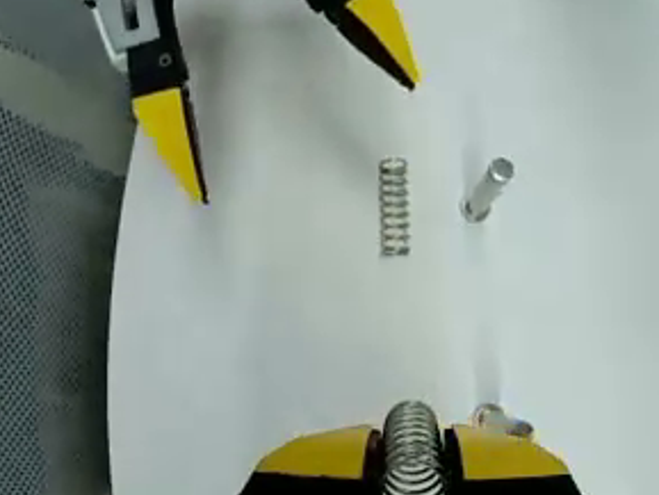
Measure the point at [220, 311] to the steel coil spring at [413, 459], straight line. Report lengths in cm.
That's roughly 16.7cm.

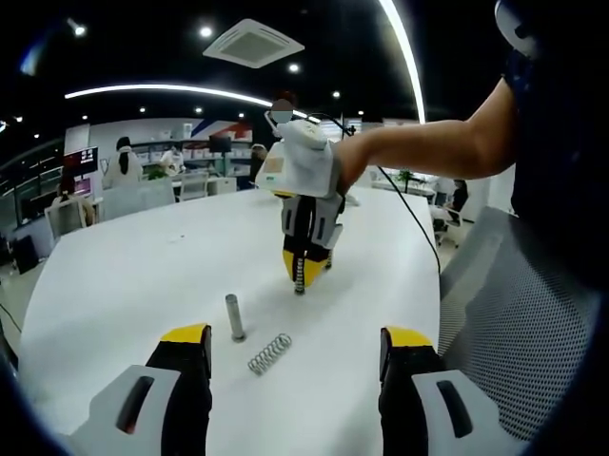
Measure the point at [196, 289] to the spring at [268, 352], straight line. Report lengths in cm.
That's roughly 16.4cm.

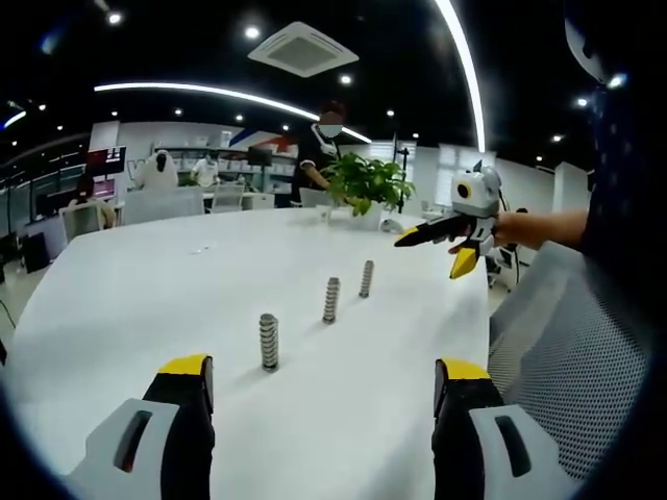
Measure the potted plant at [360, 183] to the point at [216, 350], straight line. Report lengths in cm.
That's roughly 78.0cm.

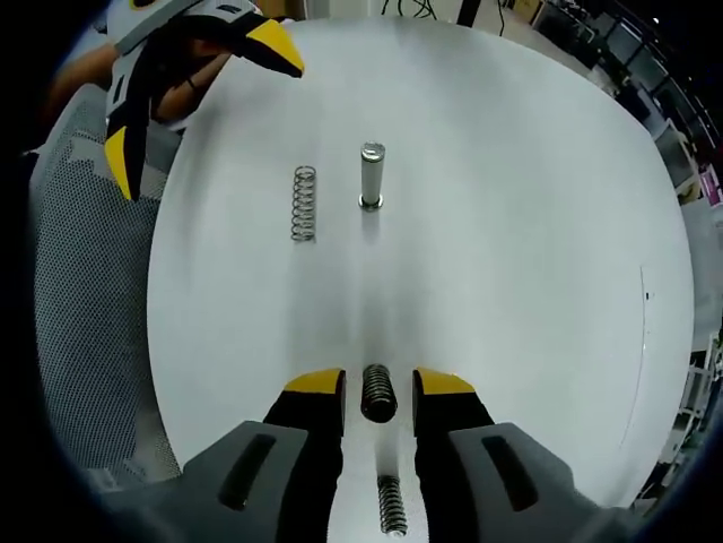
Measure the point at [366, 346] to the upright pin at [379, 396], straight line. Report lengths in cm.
That's roughly 5.1cm.

